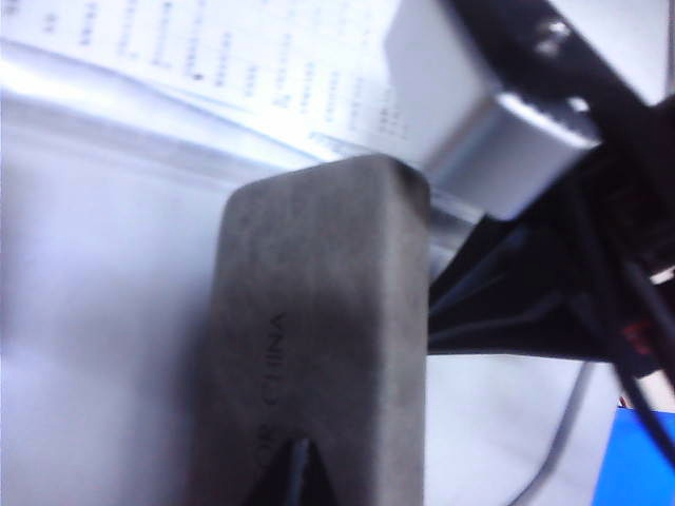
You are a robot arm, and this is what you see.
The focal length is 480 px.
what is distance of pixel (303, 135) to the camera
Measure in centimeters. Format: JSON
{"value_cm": 18.0}
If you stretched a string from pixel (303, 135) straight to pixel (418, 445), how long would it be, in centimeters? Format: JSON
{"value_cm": 12.5}
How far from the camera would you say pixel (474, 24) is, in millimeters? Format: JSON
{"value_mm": 88}
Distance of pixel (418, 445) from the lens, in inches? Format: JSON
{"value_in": 3.5}
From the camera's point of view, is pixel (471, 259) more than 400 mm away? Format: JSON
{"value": false}
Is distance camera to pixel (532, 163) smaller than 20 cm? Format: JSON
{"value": true}
